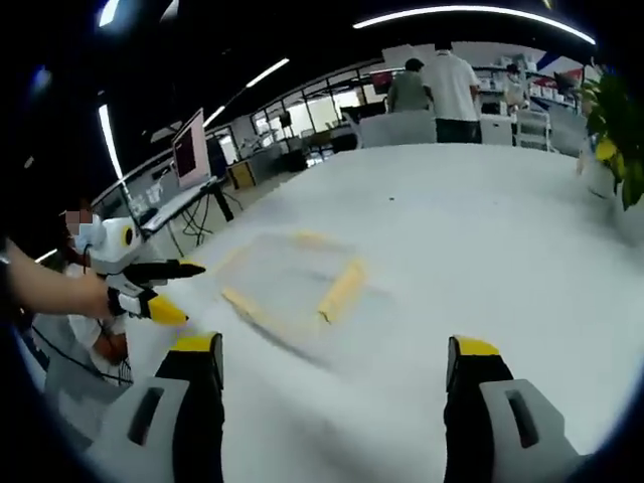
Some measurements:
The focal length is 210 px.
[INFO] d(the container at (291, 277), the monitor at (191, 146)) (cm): 65
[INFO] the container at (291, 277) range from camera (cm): 32
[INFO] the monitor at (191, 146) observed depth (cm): 58
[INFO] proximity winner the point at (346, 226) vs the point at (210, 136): point at (346, 226)
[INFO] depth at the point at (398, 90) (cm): 196
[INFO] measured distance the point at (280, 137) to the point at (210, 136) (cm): 204
